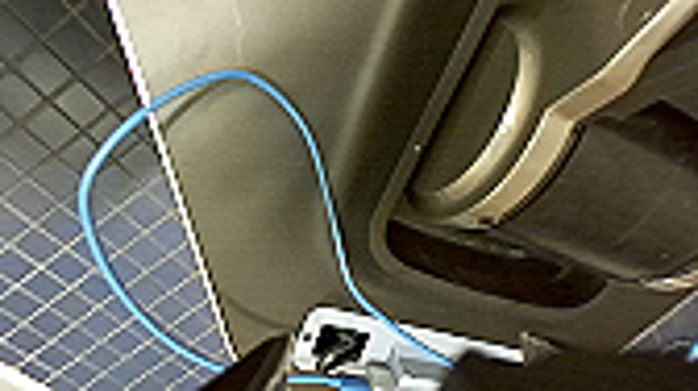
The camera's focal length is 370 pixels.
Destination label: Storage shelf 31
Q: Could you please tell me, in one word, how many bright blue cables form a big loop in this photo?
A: One
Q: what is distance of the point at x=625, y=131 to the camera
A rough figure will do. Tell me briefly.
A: About 170 mm.
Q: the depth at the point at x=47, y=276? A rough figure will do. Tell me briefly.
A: About 573 mm.
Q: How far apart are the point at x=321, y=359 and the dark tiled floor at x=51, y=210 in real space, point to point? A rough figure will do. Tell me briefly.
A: Close to 506 mm.
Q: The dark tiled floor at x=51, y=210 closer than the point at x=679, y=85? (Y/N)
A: N
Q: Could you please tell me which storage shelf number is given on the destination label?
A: The destination label gives storage shelf 31.
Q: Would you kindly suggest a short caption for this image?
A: Blue cable looped above a tiled surface
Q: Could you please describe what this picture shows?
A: A bright blue cable loops over a dark tiled surface and a beige-grey panel, with a recessed opening holding a dark part and a pale curved piece on the right.
